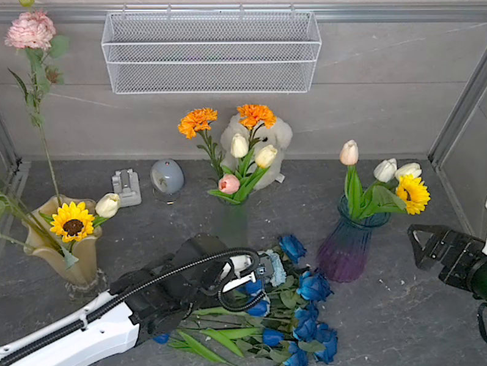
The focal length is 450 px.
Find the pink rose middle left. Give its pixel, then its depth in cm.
(30, 30), 74.8 cm
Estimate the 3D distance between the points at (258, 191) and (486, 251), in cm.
63.6
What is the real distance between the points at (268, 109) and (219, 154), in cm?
12.9
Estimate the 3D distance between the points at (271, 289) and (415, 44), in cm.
63.8
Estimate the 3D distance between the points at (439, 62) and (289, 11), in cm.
41.3
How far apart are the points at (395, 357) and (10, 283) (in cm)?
83.3
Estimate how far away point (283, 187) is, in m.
1.17
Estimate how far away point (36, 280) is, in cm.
100.0
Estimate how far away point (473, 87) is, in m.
1.07
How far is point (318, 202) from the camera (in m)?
1.14
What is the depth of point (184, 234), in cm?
107.2
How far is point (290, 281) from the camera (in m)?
0.92
